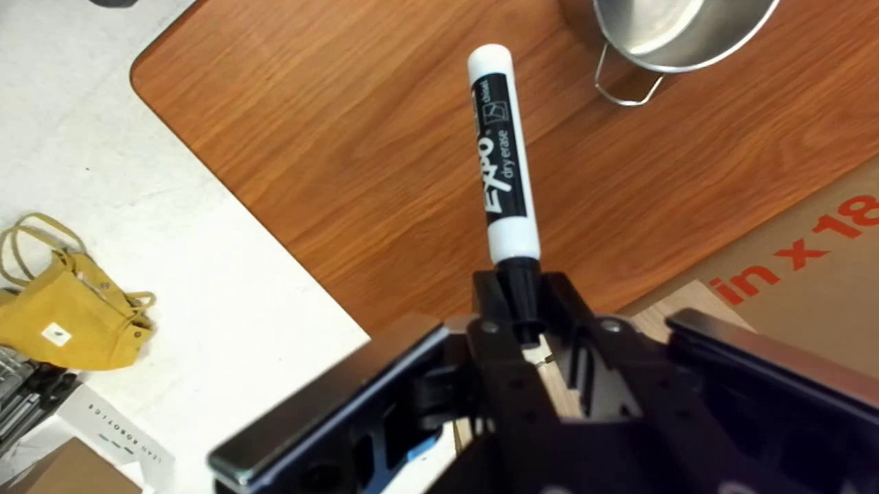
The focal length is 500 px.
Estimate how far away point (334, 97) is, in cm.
31.8
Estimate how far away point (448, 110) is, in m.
0.322
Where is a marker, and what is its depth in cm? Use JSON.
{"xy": [514, 242], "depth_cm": 16.7}
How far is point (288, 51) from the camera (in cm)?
30.7
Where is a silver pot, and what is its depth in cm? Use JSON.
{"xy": [673, 35], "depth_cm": 30.0}
